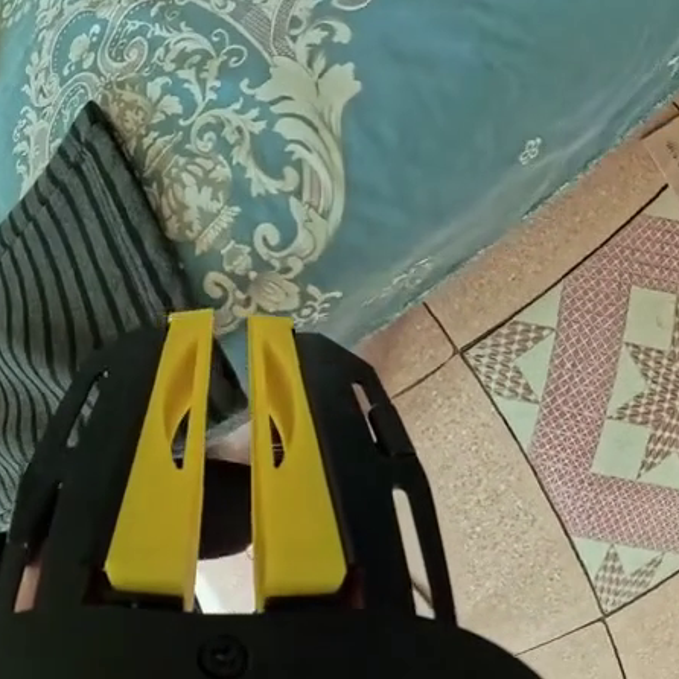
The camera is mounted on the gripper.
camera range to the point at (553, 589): 798 millimetres
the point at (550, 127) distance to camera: 290 millimetres
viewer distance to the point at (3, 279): 374 millimetres
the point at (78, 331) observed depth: 335 millimetres
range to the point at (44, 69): 369 millimetres
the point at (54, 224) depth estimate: 344 millimetres
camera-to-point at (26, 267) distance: 359 millimetres
